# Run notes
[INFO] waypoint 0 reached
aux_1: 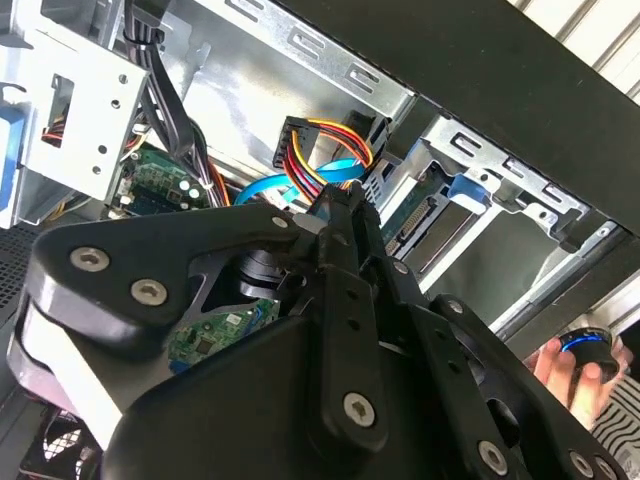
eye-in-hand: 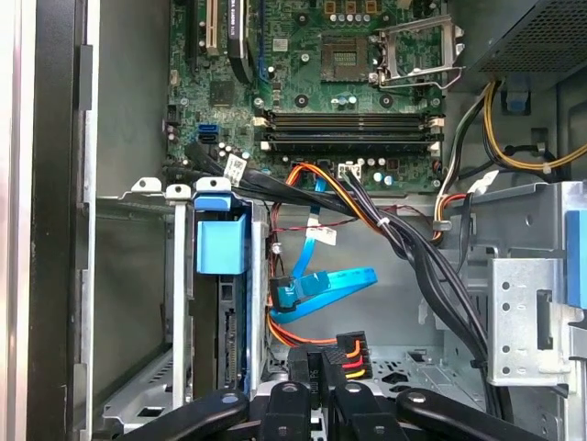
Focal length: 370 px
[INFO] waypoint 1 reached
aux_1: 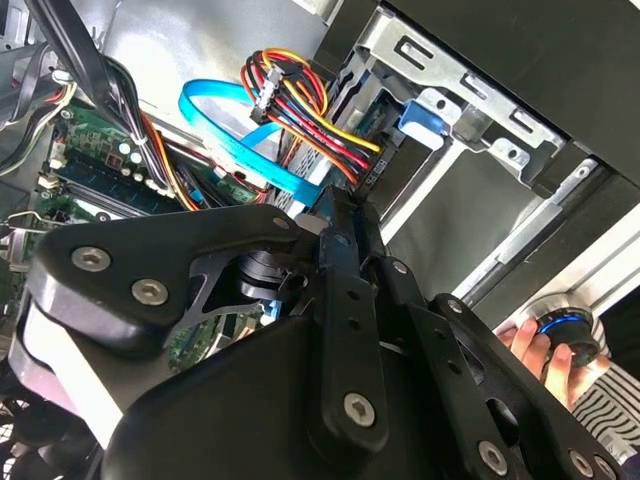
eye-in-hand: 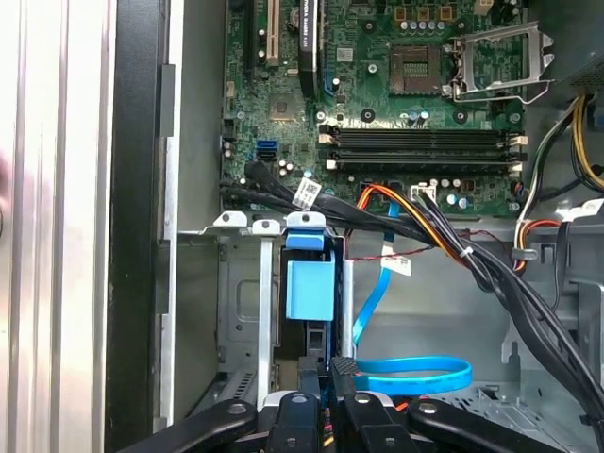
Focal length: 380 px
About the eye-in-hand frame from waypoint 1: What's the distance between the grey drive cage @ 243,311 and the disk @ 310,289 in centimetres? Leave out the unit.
17.1
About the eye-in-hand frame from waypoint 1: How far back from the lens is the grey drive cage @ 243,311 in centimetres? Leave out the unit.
32.3
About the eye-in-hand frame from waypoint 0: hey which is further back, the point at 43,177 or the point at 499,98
point at 499,98
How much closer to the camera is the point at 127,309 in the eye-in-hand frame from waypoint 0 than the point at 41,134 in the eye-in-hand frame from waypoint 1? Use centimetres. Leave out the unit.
9.2
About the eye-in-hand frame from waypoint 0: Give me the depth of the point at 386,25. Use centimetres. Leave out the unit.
32.1
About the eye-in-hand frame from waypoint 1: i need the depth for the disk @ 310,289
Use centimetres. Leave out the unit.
16.6
